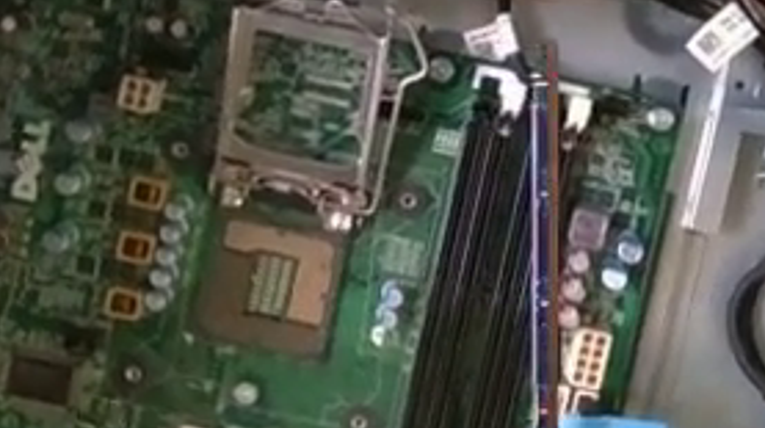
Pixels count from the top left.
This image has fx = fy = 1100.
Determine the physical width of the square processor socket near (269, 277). 44 millimeters
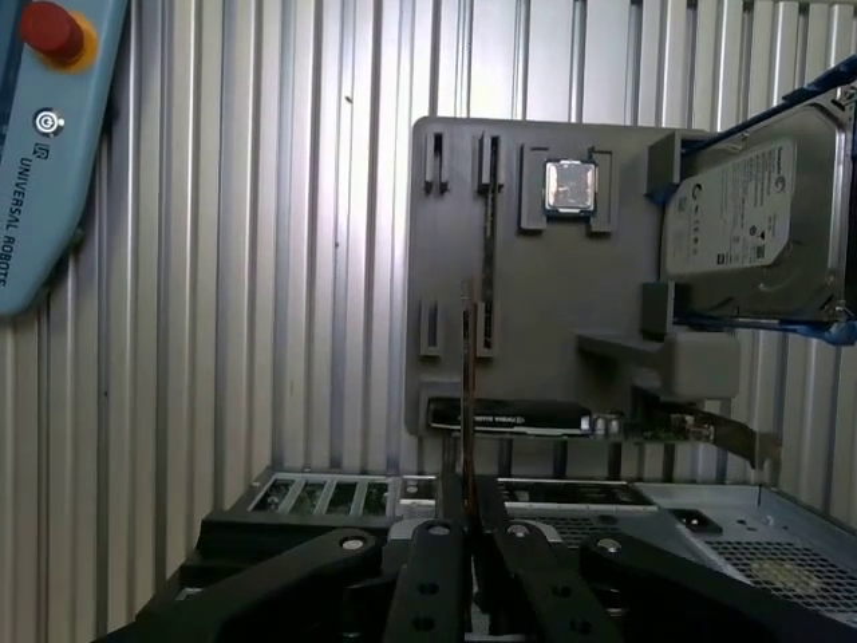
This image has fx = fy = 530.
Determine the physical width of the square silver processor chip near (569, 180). 34 millimeters
